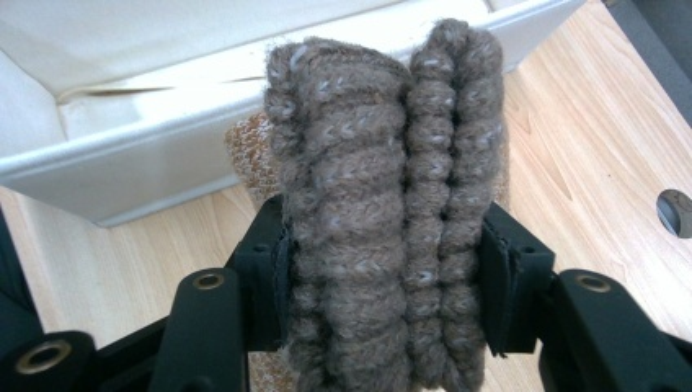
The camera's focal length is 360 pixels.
Pixel (208, 149) is at a depth of 20.8 centimetres.
From the viewpoint of this photo, pixel (488, 203) is 8.5 centimetres away.
The estimated depth of pixel (226, 105) from the camera is 17.7 centimetres.
